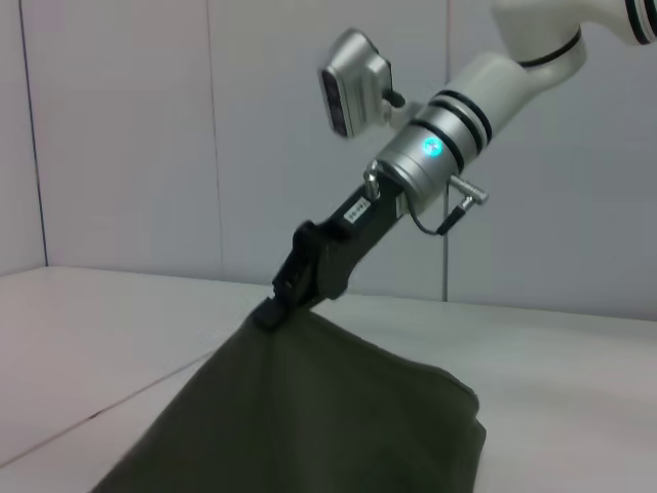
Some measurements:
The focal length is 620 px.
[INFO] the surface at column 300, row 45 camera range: 904 mm
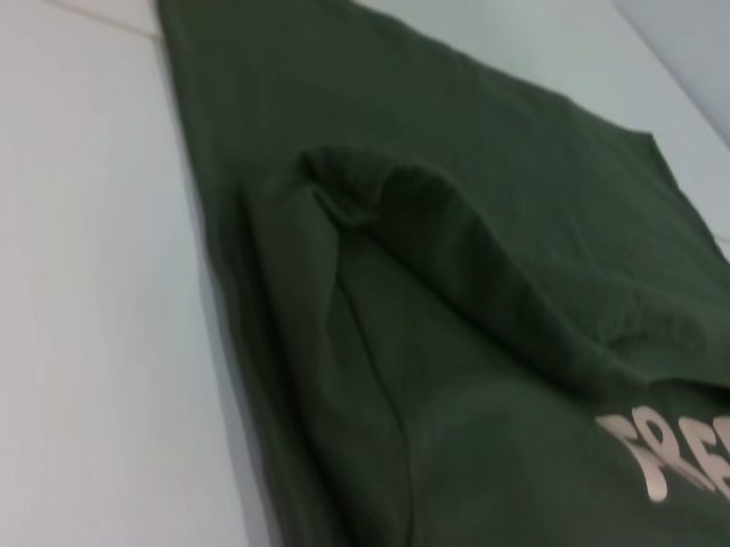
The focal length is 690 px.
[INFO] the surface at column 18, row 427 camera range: 173 mm
